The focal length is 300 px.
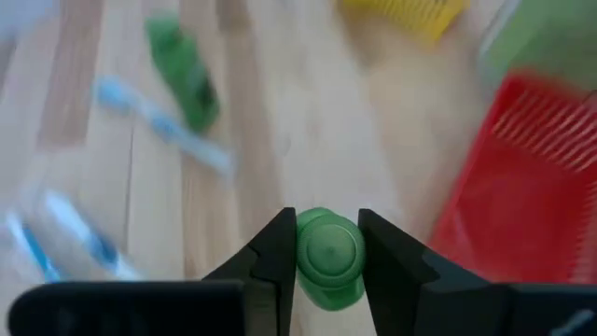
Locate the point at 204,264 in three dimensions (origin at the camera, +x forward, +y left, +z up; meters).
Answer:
(0.224, 0.070, -0.070)

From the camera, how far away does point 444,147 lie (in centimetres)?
26.0

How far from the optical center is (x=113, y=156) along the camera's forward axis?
0.266 meters

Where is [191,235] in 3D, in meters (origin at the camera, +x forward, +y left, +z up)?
(0.233, 0.083, -0.051)

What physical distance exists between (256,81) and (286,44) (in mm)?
58

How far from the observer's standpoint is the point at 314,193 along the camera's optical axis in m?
0.246

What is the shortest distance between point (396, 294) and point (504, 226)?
0.678 ft

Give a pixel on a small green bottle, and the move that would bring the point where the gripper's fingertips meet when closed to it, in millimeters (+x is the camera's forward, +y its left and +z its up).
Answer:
[328, 256], offset (-23, 2, -6)

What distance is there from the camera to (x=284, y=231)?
0.083 m

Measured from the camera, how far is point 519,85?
0.734ft

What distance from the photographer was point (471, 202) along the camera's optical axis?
0.773 feet

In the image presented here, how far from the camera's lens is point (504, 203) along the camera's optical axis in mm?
234

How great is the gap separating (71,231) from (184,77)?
151 mm

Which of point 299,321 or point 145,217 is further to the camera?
point 145,217

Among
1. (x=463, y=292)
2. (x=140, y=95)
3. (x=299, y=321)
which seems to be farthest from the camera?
(x=140, y=95)

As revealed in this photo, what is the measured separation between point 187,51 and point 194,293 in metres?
0.216

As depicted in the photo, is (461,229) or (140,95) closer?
(461,229)

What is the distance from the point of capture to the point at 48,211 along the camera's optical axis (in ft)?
0.804
